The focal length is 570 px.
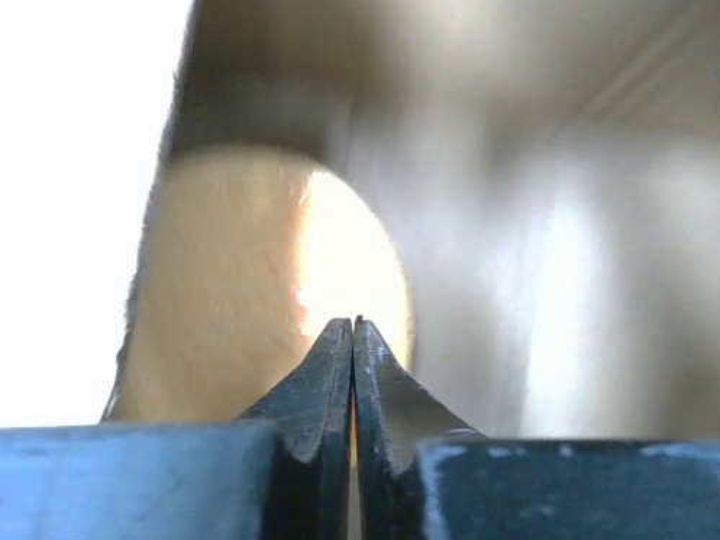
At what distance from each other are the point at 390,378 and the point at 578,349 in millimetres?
167

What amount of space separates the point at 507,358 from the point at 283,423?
7.12 inches

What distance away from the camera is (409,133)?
0.23 metres

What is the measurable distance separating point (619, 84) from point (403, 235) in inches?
4.01

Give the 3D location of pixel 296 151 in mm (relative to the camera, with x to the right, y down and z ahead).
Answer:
(-26, -49, 233)

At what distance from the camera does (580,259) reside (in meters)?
0.23

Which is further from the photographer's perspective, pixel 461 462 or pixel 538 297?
pixel 538 297

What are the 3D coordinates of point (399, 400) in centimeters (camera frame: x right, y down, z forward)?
(0.6, 2.1, 9.1)

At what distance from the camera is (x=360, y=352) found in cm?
12.0

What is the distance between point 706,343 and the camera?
9.36 inches

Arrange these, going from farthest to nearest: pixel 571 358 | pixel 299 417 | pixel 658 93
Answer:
1. pixel 571 358
2. pixel 658 93
3. pixel 299 417

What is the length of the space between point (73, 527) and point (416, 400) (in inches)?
2.58

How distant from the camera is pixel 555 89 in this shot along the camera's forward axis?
0.721 feet

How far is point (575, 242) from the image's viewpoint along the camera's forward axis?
0.762 feet

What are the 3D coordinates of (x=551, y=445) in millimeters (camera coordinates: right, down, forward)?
(12, 11, 35)

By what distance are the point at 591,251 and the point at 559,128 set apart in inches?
2.03

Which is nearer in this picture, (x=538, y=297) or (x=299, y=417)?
(x=299, y=417)

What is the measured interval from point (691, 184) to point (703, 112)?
0.03m

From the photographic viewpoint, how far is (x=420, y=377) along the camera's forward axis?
251mm

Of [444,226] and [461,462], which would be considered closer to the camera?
[461,462]

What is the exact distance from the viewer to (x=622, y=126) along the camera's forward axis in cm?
22.1

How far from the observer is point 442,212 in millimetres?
234

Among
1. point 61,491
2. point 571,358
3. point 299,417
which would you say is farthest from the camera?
point 571,358
